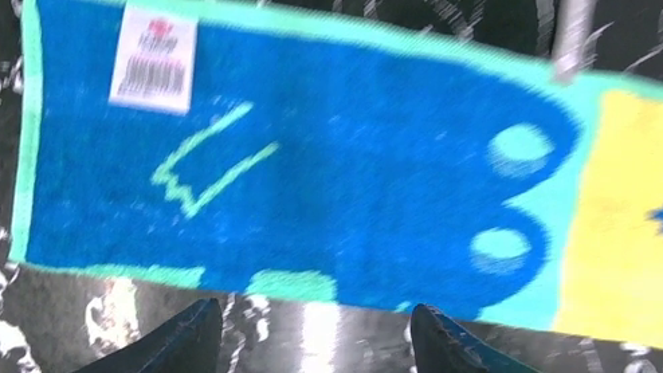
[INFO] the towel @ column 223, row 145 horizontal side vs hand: left
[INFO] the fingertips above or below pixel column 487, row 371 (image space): above
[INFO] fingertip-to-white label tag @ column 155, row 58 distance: 6.1 inches
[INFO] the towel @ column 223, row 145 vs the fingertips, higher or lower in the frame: higher
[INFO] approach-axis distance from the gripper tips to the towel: 4.5 inches
